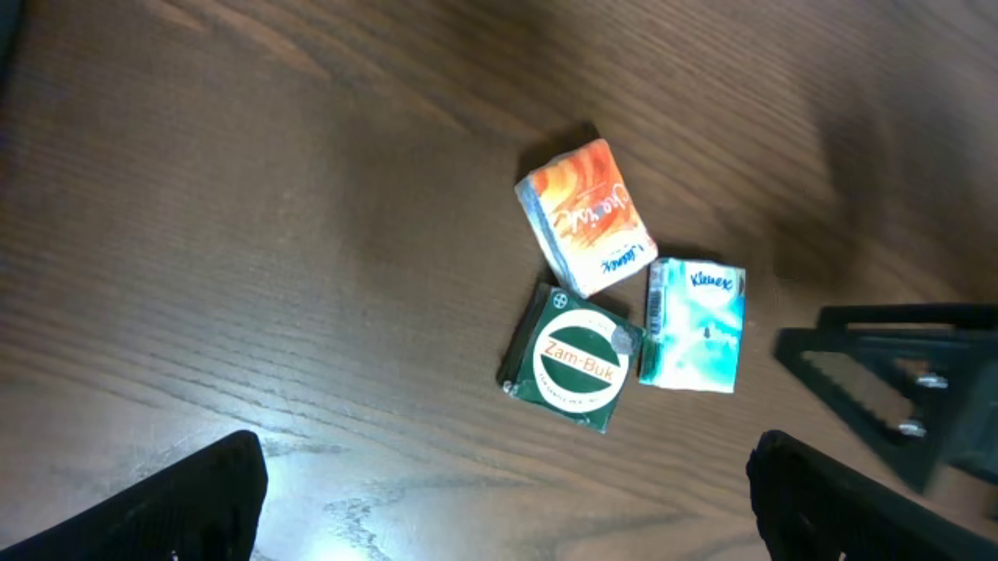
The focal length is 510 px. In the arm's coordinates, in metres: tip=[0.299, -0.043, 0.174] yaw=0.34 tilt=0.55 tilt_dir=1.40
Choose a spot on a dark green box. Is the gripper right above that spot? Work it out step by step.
Dark green box: at (573, 351)
Going straight down, the gripper lands at: (400, 349)
Gap right in the image ≈ 0.089 m
Gap up in the image ≈ 0.000 m
Image right, in the arm's axes = (cos(yaw), sin(yaw)) = (cos(0.34), sin(0.34)) = (0.943, 0.333)
Image up, in the arm's axes = (-sin(yaw), cos(yaw)) = (-0.333, 0.943)
Move = gap right · image right + gap up · image up = 0.089 · (0.943, 0.333) + 0.000 · (-0.333, 0.943) = (0.084, 0.030) m
Goal = tip + move = (0.299, -0.043) + (0.084, 0.030) = (0.383, -0.013) m
Length of the move = √(0.084² + 0.030²) = 0.089 m
Lined up (within 0.02 m)? 0.089 ≥ 0.02, so no
